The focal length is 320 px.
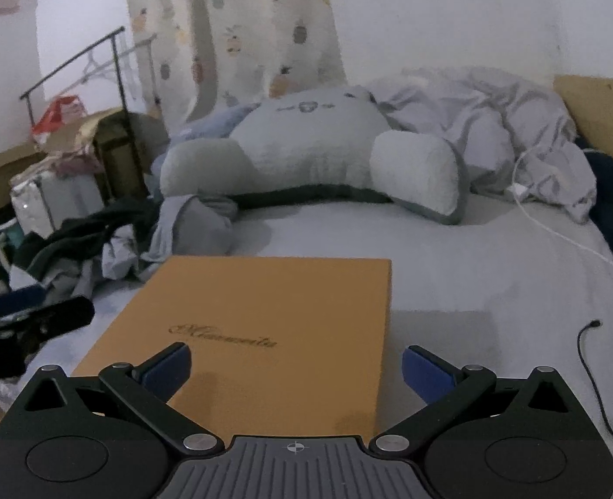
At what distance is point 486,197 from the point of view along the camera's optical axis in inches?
31.47

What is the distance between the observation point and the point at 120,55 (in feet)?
4.61

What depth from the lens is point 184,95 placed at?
1.51 m

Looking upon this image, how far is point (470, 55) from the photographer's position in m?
1.15

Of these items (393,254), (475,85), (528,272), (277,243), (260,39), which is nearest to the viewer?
(528,272)

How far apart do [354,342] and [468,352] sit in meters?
0.20

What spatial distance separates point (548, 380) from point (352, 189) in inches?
31.16

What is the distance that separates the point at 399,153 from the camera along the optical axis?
717 mm

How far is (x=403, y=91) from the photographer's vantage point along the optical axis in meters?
1.05

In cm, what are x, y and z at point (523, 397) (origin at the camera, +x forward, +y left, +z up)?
(6.3, -5.5, -3.6)

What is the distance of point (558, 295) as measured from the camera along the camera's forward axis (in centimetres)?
41.1

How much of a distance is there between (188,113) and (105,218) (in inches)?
40.34

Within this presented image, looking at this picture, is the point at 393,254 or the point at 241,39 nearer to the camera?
the point at 393,254

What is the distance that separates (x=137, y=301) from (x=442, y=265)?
0.48 metres

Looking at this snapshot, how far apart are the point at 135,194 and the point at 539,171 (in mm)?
1817

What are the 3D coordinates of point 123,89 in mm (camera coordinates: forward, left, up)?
(1408, 967, 873)

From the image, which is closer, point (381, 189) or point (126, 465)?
point (126, 465)

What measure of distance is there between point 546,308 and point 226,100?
160.4 centimetres

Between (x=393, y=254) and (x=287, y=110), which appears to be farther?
(x=287, y=110)

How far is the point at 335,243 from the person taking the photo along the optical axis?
2.213 feet

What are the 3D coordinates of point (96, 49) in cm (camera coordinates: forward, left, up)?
(136.4, 121.1, 120.4)

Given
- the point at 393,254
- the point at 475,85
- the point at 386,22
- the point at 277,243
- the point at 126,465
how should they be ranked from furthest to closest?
the point at 386,22 > the point at 475,85 > the point at 277,243 > the point at 393,254 > the point at 126,465

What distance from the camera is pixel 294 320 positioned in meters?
0.30
